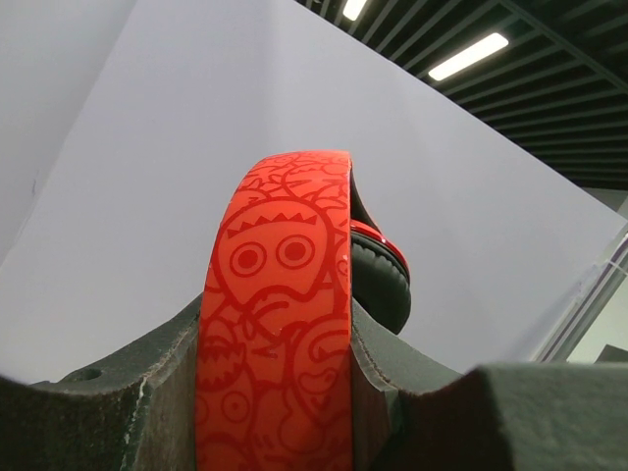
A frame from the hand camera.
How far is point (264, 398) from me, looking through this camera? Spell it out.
nine centimetres
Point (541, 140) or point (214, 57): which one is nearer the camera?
point (214, 57)
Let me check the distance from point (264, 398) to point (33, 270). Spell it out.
ninety-one centimetres
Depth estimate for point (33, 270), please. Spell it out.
eighty-two centimetres
